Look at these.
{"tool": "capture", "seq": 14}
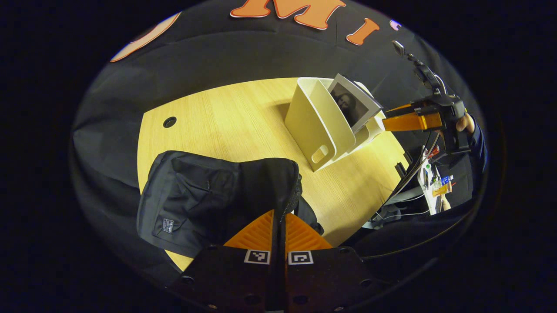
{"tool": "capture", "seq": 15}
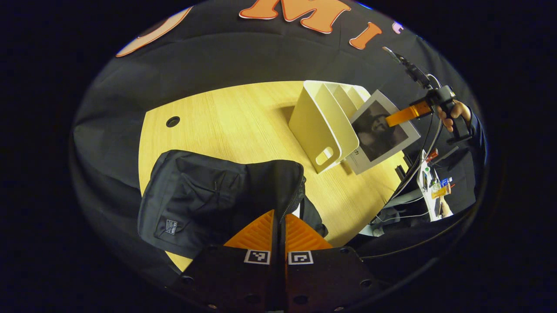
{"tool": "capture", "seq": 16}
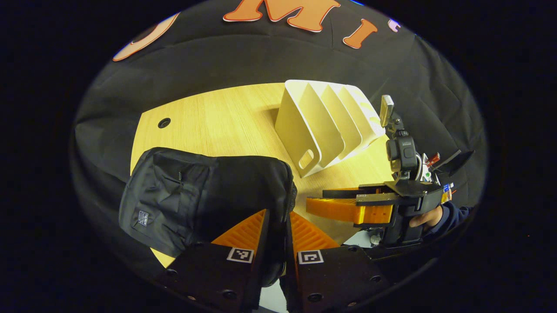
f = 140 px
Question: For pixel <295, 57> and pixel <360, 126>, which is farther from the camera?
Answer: pixel <295, 57>

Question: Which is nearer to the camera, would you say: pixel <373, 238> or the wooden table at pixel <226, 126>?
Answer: wooden table at pixel <226, 126>

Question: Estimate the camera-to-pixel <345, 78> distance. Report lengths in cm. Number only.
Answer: 68.7

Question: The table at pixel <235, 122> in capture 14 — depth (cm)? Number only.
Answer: 44.8

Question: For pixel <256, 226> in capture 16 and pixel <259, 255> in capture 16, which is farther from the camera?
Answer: pixel <256, 226> in capture 16

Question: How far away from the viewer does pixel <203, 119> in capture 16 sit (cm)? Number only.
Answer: 44.6

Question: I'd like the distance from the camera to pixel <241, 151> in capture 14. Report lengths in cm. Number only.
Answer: 40.1

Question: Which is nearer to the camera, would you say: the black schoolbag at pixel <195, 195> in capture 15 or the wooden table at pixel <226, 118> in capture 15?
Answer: black schoolbag

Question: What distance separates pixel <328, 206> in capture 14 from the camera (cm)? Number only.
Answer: 37.2

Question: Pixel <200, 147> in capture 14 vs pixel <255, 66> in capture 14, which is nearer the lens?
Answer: pixel <200, 147> in capture 14

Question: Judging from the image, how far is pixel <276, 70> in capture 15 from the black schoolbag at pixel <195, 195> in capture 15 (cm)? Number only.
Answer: 64.4

